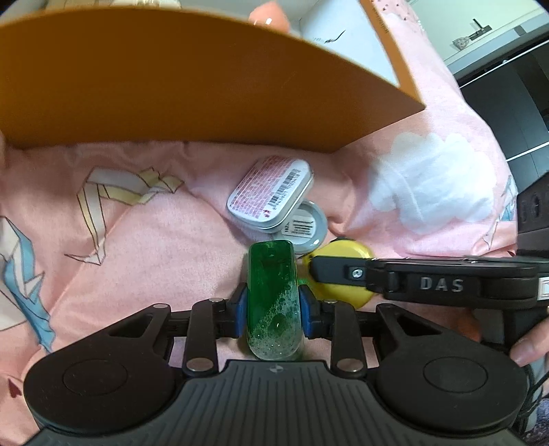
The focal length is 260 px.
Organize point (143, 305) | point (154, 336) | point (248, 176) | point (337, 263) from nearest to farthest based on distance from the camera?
point (154, 336), point (143, 305), point (337, 263), point (248, 176)

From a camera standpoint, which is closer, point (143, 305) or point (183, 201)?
point (143, 305)

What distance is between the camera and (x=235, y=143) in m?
0.193

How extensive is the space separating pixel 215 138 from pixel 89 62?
117mm

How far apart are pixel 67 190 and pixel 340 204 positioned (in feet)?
0.735

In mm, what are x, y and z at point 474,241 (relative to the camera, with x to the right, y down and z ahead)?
(214, 13, 214)

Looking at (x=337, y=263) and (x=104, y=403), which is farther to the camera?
(x=337, y=263)

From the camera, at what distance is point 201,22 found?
73 millimetres

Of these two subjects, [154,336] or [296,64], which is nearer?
[154,336]

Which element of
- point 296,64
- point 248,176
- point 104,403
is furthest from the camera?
point 248,176

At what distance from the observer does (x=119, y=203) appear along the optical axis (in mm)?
146

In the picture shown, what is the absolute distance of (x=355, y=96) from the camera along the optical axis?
0.475ft

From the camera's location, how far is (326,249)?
0.187m

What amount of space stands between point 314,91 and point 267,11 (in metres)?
0.059

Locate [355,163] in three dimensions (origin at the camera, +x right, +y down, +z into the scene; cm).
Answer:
(7.7, -6.4, 23.5)

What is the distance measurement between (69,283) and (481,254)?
37.0 cm

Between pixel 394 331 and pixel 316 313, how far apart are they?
0.132 ft

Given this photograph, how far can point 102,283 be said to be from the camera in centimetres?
12.6

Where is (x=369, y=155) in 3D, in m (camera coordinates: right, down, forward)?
(0.088, -0.069, 0.222)

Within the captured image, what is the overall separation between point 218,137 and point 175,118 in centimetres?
4.3

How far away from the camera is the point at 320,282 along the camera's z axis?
17.1cm

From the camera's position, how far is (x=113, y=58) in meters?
0.076

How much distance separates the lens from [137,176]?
0.517ft
